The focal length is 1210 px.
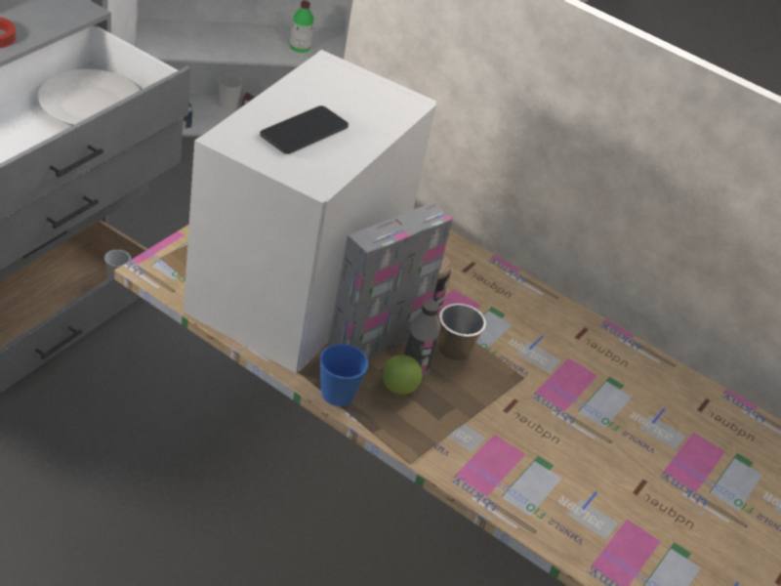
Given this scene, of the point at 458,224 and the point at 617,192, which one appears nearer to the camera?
the point at 617,192

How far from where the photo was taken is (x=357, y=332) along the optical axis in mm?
2213

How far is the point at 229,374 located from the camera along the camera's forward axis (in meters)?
3.126

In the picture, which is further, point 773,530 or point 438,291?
point 438,291

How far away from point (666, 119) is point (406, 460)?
81.8 cm

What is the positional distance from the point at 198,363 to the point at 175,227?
558 millimetres

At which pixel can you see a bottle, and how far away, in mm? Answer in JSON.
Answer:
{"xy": [424, 336], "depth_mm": 2207}

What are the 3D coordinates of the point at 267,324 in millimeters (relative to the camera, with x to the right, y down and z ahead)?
(-225, 58, 2205)

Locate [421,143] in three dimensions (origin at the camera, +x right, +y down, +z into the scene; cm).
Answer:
(5.8, -28.2, 227.6)

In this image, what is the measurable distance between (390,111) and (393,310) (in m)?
0.365

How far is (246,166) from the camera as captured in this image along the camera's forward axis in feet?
6.618

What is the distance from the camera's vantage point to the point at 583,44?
2333 millimetres

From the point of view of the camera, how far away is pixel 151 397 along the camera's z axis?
302.3cm

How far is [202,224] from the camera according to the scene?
2.147 m

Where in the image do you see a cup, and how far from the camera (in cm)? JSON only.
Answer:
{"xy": [342, 373], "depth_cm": 222.3}

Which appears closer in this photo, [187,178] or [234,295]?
[234,295]

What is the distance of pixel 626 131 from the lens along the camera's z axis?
236.9cm

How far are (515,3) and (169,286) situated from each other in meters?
0.878

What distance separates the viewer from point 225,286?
220.7cm
